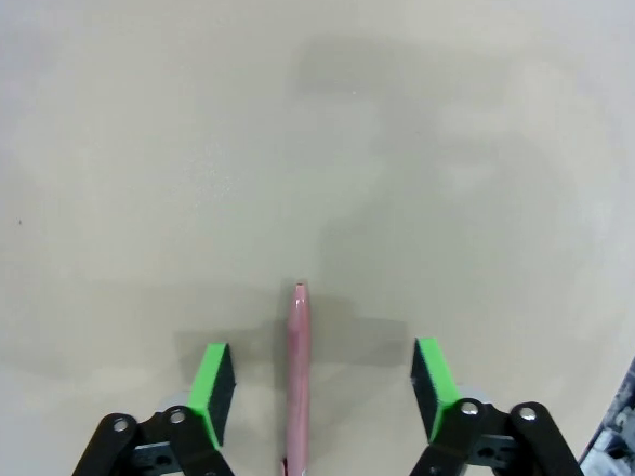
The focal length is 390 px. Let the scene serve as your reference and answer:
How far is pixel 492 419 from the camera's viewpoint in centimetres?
9.5

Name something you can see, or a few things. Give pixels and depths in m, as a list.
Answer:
- reddish pen (298, 377): 0.156 m

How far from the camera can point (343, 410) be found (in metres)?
0.167

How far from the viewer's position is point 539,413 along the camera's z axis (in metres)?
0.090

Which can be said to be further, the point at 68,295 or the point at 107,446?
the point at 68,295

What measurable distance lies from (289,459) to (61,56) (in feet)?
0.667

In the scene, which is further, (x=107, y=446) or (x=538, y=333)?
(x=538, y=333)

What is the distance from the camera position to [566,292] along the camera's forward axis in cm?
15.7

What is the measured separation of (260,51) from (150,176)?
5.9 centimetres

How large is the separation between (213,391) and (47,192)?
0.103 m

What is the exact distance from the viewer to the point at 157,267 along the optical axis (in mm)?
143

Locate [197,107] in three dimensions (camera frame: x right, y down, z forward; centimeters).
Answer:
(-4.2, -4.6, 12.8)

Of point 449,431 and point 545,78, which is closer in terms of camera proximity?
point 449,431

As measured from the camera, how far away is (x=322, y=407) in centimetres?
16.6

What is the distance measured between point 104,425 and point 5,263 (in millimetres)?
104

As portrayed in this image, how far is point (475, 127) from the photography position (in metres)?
0.134

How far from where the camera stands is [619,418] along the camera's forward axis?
1.367 m

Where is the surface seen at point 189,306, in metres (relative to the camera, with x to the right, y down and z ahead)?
(-0.051, 0.027, 0.149)
